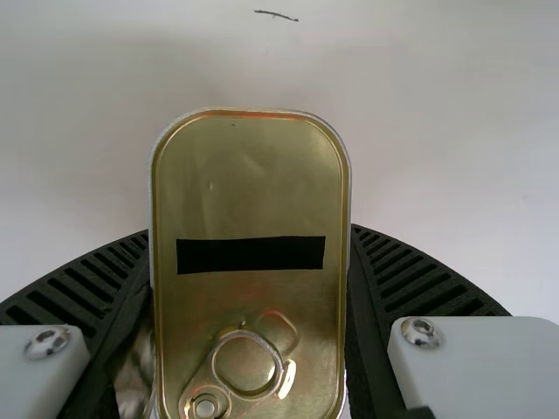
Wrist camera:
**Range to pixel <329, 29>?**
The depth is 0.179 m.

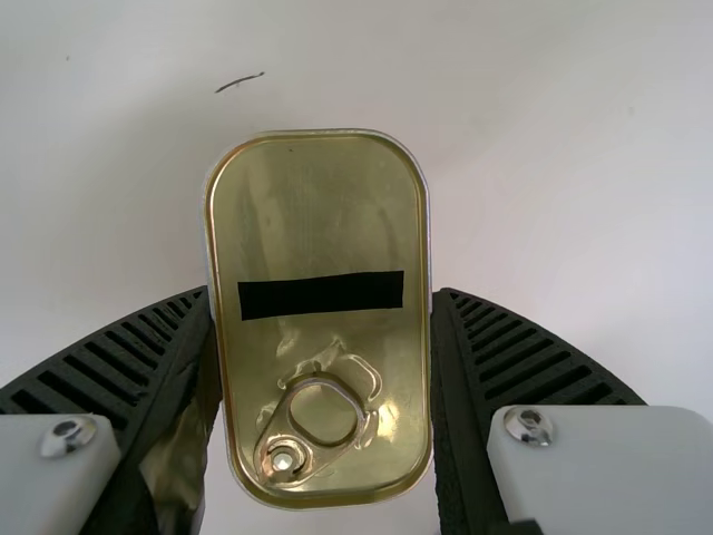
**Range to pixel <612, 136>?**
The depth is 0.206 m.

